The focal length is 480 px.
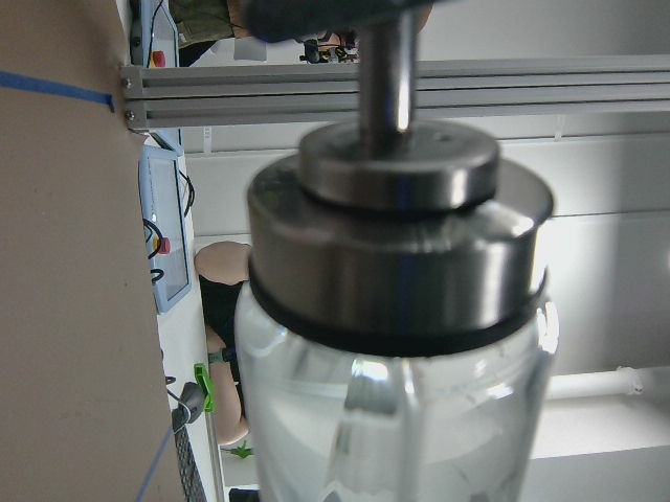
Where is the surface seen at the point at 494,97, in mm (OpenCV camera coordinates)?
(178, -171, 545)

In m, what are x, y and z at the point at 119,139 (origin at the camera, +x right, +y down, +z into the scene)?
(-0.225, -0.114, 0.502)

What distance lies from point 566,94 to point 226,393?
1.118 meters

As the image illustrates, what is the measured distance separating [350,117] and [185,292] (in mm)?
661

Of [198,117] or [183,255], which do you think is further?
[183,255]

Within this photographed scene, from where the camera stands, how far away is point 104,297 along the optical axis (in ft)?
1.473

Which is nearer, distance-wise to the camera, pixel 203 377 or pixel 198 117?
pixel 198 117

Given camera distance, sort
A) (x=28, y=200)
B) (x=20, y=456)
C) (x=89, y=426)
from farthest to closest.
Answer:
(x=89, y=426) → (x=28, y=200) → (x=20, y=456)

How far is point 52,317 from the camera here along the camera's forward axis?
1.172 feet

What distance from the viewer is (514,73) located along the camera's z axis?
0.542 metres

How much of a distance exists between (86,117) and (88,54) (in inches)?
2.37

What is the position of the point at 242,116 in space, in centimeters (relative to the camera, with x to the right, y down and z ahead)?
(-10.1, -14.4, 52.3)

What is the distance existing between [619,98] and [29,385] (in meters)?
0.638

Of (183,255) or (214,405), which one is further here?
(214,405)

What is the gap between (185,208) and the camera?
1166mm

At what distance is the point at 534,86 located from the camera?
0.545 meters

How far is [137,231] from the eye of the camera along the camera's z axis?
1.806ft

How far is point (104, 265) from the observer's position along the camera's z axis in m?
0.453

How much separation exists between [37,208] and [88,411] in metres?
0.175

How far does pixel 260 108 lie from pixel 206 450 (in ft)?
3.278

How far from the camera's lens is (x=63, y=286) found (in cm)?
37.4

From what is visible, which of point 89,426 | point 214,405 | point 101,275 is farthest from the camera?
point 214,405

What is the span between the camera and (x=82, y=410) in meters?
0.392
